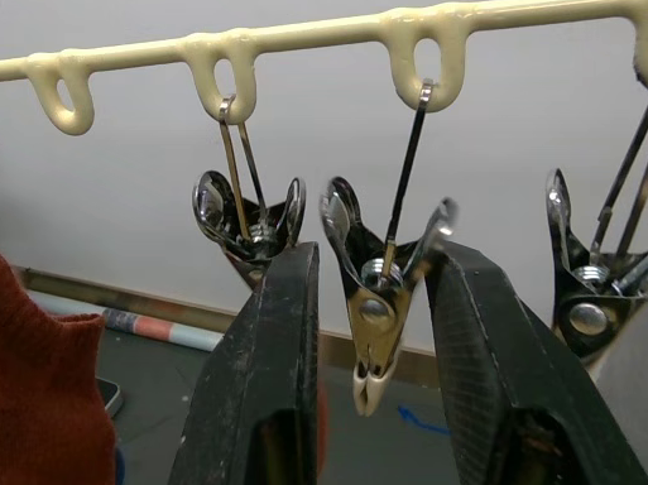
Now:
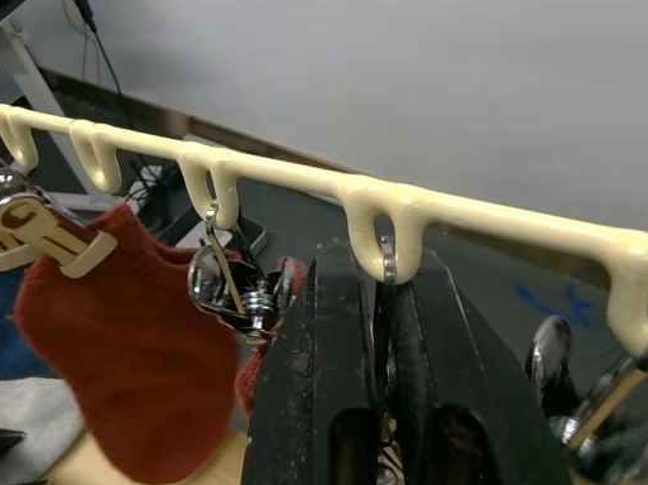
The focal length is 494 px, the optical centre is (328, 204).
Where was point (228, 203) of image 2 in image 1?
moved
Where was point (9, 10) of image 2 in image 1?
out of view
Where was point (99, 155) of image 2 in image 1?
moved
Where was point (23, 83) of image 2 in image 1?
out of view
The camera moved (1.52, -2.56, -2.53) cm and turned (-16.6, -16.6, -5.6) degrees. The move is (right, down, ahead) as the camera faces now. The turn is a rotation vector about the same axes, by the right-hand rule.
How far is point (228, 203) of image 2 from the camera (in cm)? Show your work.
Match in image 1: it moved, so can't triangulate
Depth by eye ≈ 10.0 cm
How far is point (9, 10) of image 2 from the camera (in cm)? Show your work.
Match in image 1: out of view, so can't triangulate
Depth by eye ≈ 88.3 cm
